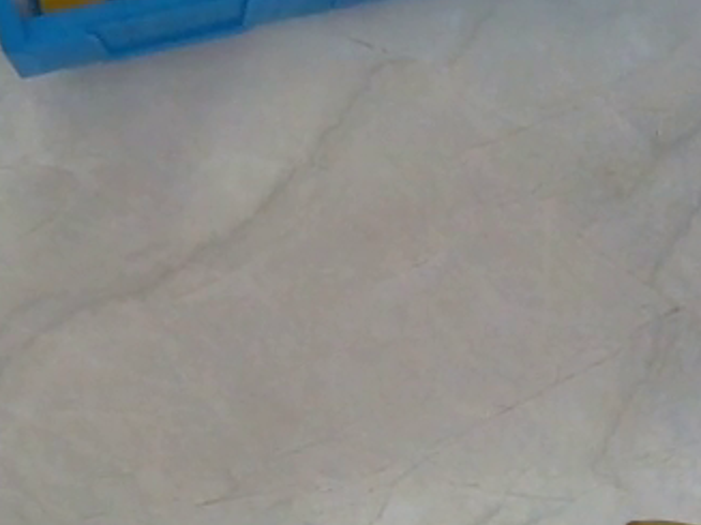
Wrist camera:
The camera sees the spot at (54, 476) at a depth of 38.4 centimeters.
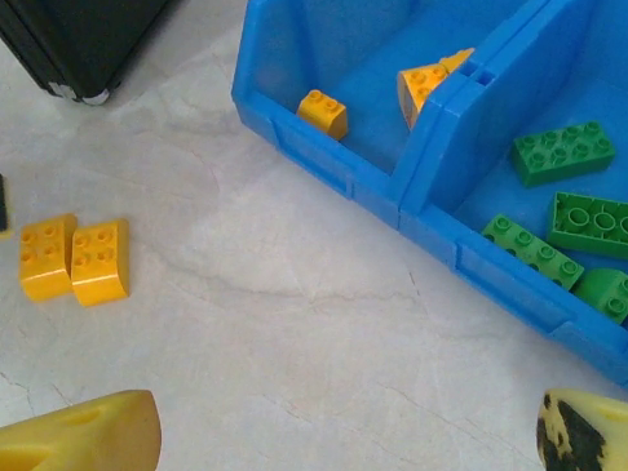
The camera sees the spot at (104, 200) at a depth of 40.1 centimeters.
